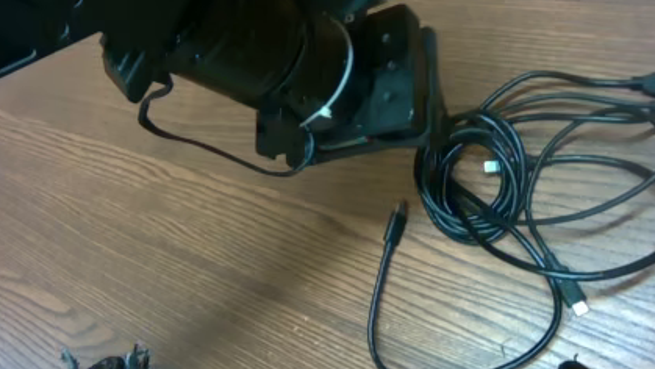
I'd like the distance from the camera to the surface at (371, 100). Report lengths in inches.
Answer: 10.3 in
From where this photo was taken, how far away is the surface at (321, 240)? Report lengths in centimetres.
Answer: 39.5 cm
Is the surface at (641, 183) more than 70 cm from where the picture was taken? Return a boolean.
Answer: false
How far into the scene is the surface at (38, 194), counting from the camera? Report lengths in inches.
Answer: 22.7 in
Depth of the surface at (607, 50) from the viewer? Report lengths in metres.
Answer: 0.346 m
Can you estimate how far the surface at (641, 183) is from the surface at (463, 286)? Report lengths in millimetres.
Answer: 128 mm
